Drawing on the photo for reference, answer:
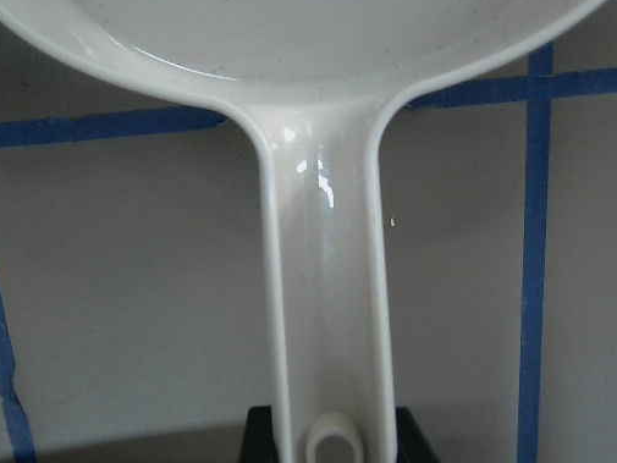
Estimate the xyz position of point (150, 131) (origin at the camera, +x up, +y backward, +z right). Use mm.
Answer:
(40, -226, -63)

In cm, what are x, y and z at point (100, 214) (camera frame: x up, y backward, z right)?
(0.7, -23.2, -8.6)

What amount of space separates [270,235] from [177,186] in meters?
0.10

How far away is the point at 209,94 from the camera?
0.502 ft

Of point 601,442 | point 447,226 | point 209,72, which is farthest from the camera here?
point 601,442

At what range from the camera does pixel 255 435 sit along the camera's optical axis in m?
0.14

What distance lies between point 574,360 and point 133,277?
202 mm

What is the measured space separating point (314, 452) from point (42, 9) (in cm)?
14.8

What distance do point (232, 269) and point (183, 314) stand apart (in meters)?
0.03

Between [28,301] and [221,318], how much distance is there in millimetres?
82

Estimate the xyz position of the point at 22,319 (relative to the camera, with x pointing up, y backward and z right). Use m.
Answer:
(-0.038, -0.239, -0.123)

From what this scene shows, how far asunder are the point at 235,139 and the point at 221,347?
9.1 centimetres

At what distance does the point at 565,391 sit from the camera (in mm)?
268

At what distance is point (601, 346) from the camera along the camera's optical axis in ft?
0.87

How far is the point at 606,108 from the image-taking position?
23.9 cm

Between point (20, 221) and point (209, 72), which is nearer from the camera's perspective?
point (209, 72)

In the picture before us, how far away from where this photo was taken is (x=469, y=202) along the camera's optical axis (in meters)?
0.24

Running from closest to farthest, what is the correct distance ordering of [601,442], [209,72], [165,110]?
[209,72], [165,110], [601,442]

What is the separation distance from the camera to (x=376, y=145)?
147mm

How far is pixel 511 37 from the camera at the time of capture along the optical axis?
6.28 inches

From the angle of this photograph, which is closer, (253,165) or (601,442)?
(253,165)

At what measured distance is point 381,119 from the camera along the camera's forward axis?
14.6 centimetres
